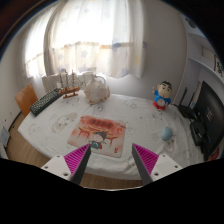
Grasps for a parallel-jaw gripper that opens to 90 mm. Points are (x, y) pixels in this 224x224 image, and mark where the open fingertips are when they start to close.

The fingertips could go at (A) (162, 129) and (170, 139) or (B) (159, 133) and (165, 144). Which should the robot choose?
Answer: A

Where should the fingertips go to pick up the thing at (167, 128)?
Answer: [[161, 130], [170, 139]]

